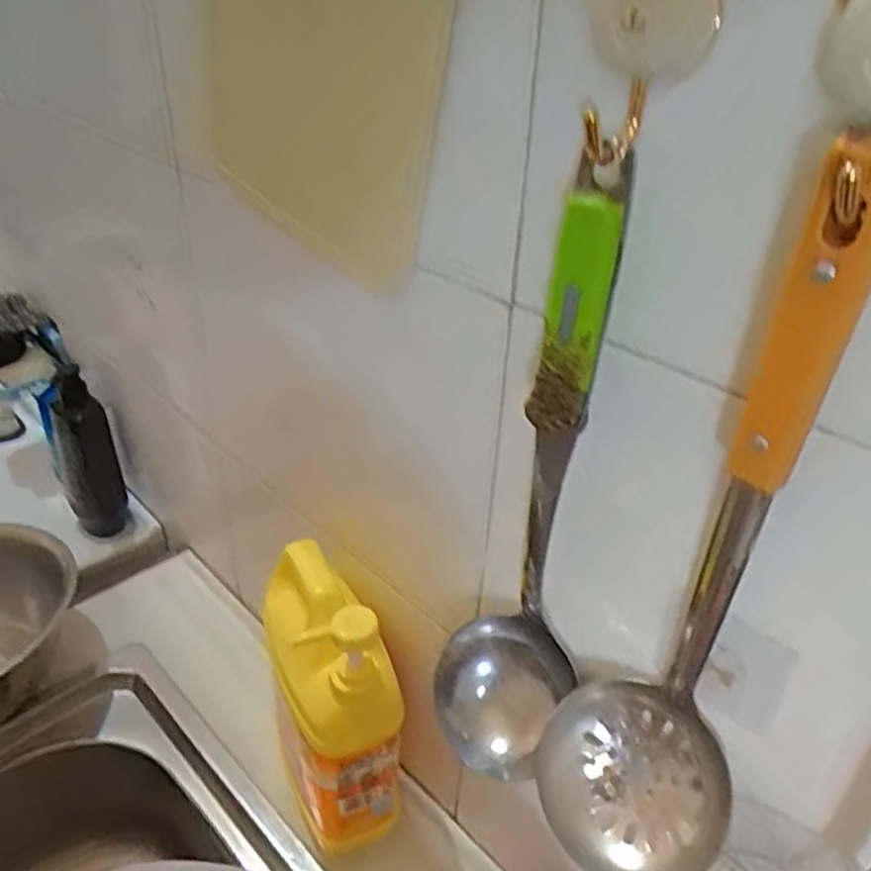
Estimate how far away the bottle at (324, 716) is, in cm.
53.1
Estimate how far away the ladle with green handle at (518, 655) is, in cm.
35.1
